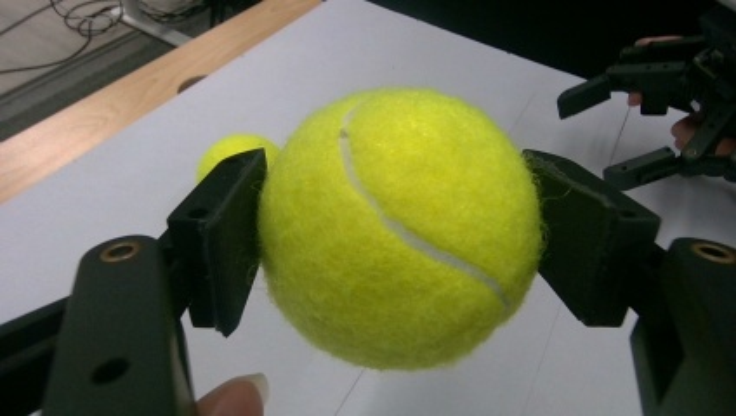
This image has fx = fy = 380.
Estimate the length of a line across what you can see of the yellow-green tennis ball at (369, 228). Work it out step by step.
Real size ≈ 6.7 cm
Opposite edges: (259, 228), (540, 228)
Apparent size = 540 - 259 = 281 px
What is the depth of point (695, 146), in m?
0.240
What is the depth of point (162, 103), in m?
0.407
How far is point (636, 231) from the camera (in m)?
0.075
